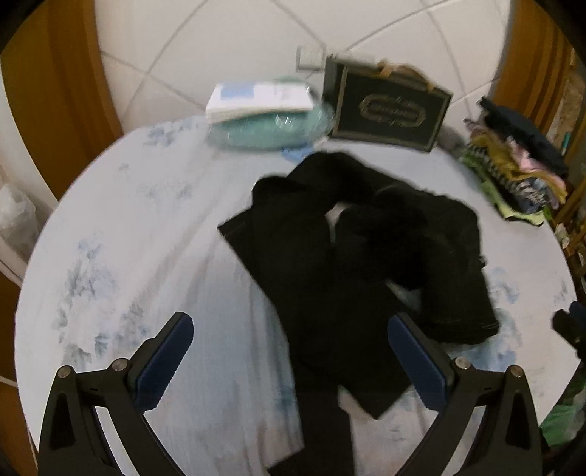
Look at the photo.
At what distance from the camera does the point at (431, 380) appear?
6.3 centimetres.
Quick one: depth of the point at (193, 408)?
17.2 centimetres.
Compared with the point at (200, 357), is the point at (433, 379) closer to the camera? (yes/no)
Yes.
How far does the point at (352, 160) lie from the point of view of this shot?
32.4 centimetres.
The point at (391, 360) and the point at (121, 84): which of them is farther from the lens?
The point at (121, 84).
